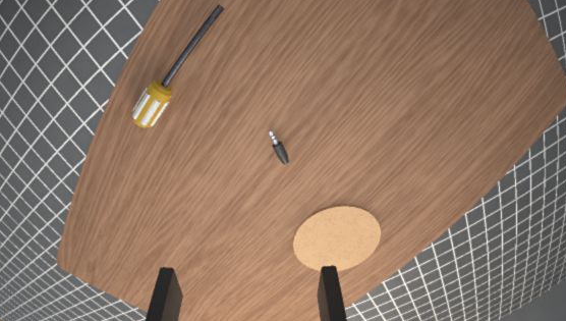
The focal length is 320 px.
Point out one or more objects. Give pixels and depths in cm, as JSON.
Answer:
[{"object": "screwdriver", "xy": [162, 89], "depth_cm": 23.2}, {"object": "plug", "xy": [279, 149], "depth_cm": 27.5}, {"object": "coaster", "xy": [336, 236], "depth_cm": 33.5}]

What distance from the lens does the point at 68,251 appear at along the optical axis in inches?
13.30

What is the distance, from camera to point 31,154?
0.269m

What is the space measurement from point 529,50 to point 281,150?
27.6 centimetres

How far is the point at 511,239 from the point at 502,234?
30 mm

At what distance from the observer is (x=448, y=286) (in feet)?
1.342

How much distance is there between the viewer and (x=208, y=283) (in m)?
0.371

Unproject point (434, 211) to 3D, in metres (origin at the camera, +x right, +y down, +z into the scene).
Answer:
(0.174, 0.055, 0.331)

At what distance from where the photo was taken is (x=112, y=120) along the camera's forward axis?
0.260 meters

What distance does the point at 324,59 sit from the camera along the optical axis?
24.7 centimetres

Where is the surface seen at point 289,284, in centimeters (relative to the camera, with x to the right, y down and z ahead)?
(1.0, 15.7, 37.8)

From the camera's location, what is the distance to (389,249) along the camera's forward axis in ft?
1.167

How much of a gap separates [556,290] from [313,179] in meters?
0.626

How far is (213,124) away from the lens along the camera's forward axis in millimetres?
270

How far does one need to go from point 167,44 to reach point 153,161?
11.3cm
